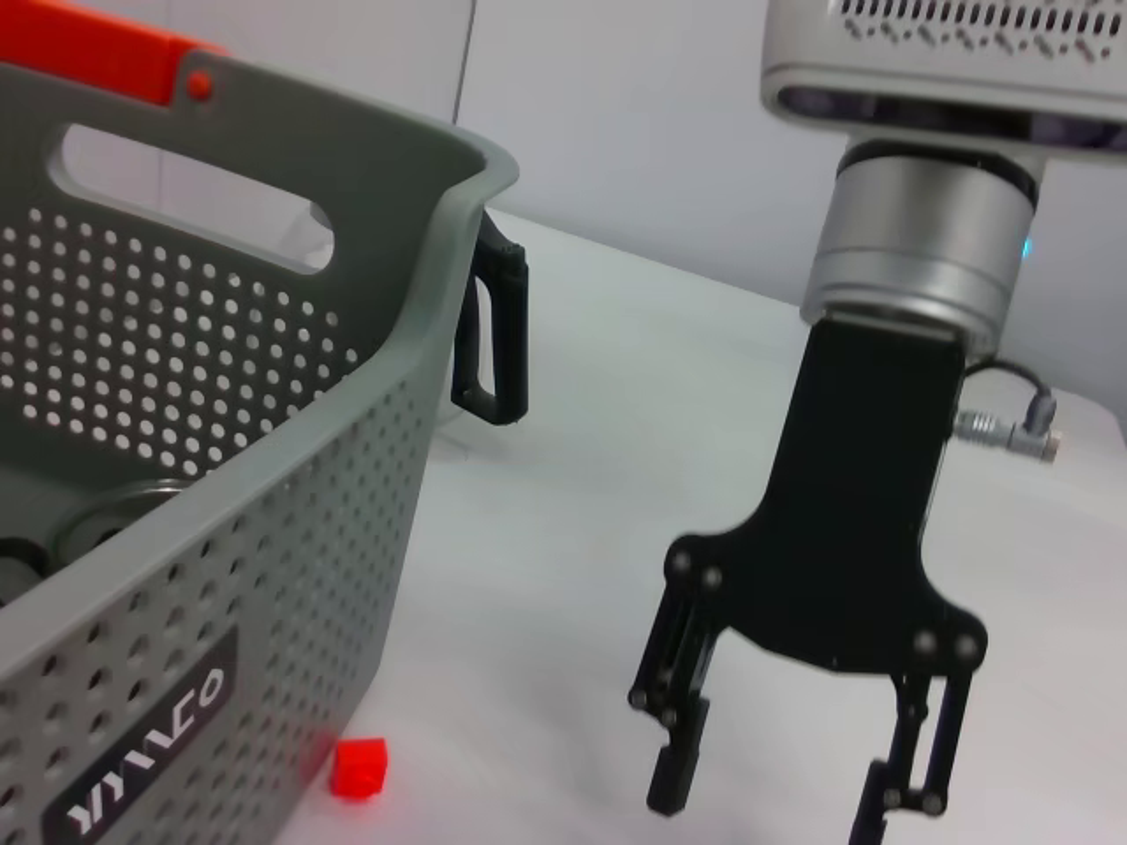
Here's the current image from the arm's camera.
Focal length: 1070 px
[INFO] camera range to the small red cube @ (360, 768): 34.2 centimeters
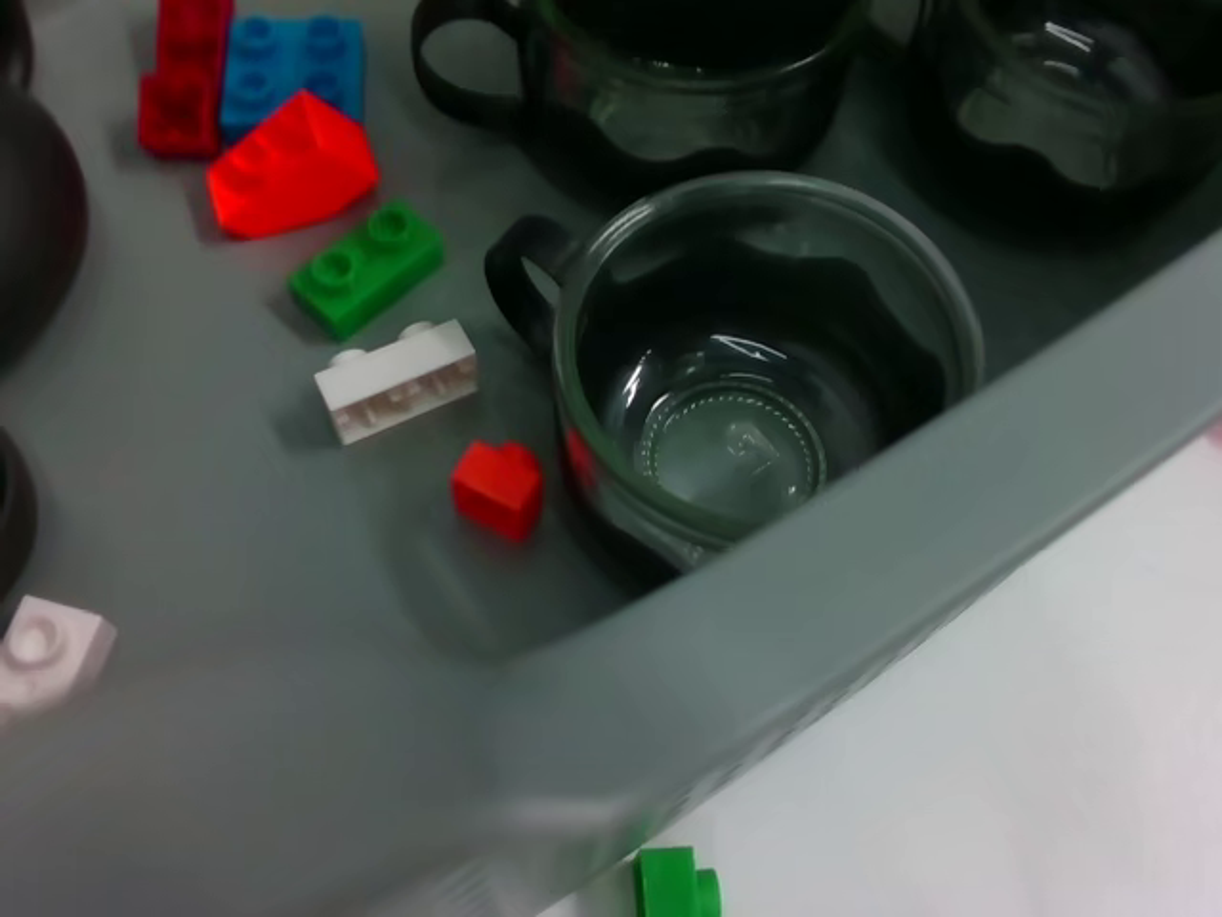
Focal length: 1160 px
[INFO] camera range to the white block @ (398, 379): 23.8 centimeters
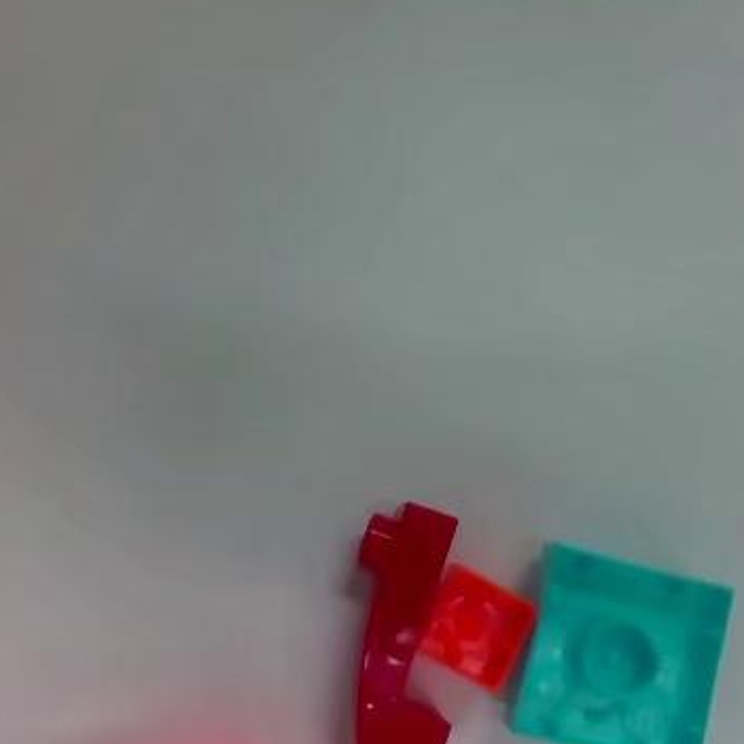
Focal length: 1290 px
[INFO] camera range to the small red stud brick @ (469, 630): 21.3 centimeters
